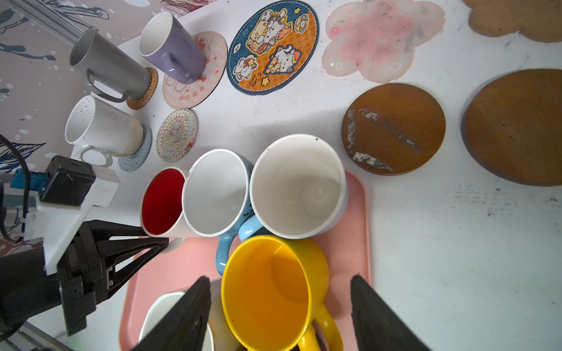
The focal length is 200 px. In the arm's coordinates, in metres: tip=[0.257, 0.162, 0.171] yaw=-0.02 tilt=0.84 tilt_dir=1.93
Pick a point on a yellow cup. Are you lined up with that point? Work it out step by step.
Yellow cup: at (276, 278)
Spot straight below the gripper: (314, 267)
Offset right in the picture ~ -0.067 m
Offset up in the picture ~ -0.023 m
Picture right, in the arm's axes = (cos(yaw), sin(yaw)) = (cos(-0.02), sin(-0.02)) = (1.000, -0.020)
Picture up, in the arm's axes = (-sin(yaw), cos(yaw)) = (0.020, 1.000)
Move = offset right * picture right + offset up * picture up = -0.067 * (1.000, -0.020) + (-0.023) * (0.020, 1.000) = (-0.067, -0.022) m
New position = tip + move = (0.257, 0.162) + (-0.067, -0.022) = (0.190, 0.140) m
Distance to move = sqrt((-0.067)**2 + (-0.022)**2) = 0.071 m
Lined up (within 0.02 m)? 0.071 >= 0.02, so no
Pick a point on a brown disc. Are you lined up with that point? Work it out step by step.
Brown disc: at (393, 125)
Spot straight below the gripper: (314, 267)
Offset right in the picture ~ 0.084 m
Offset up in the picture ~ 0.143 m
Picture right, in the arm's axes = (cos(yaw), sin(yaw)) = (cos(-0.02), sin(-0.02)) = (1.000, -0.020)
Picture up, in the arm's axes = (-sin(yaw), cos(yaw)) = (0.020, 1.000)
Move = offset right * picture right + offset up * picture up = 0.084 * (1.000, -0.020) + 0.143 * (0.020, 1.000) = (0.087, 0.141) m
New position = tip + move = (0.257, 0.162) + (0.087, 0.141) = (0.344, 0.303) m
Distance to move = sqrt(0.087**2 + 0.141**2) = 0.166 m
Lined up (within 0.02 m)? 0.166 >= 0.02, so no
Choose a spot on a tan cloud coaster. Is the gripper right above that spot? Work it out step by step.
Tan cloud coaster: at (498, 17)
Spot straight below the gripper: (314, 267)
Offset right in the picture ~ 0.205 m
Offset up in the picture ~ 0.247 m
Picture right, in the arm's axes = (cos(yaw), sin(yaw)) = (cos(-0.02), sin(-0.02)) = (1.000, -0.020)
Picture up, in the arm's axes = (-sin(yaw), cos(yaw)) = (0.020, 1.000)
Move = offset right * picture right + offset up * picture up = 0.205 * (1.000, -0.020) + 0.247 * (0.020, 1.000) = (0.210, 0.243) m
New position = tip + move = (0.257, 0.162) + (0.210, 0.243) = (0.467, 0.405) m
Distance to move = sqrt(0.210**2 + 0.243**2) = 0.321 m
Lined up (within 0.02 m)? 0.321 >= 0.02, so no
